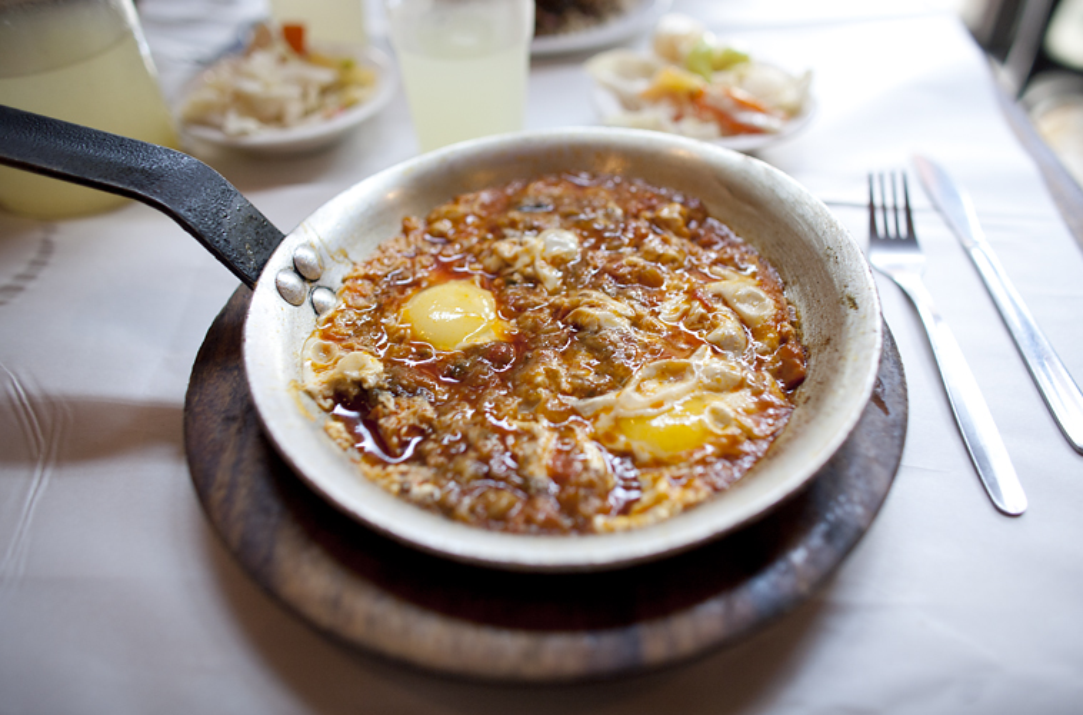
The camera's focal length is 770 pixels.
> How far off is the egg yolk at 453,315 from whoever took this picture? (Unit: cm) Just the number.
28.7
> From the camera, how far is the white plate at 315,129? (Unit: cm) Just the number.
40.9
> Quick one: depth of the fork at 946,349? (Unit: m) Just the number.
0.299
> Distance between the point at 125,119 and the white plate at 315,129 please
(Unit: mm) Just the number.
90
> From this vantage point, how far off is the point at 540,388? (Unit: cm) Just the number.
25.9
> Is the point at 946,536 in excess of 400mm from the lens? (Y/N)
N
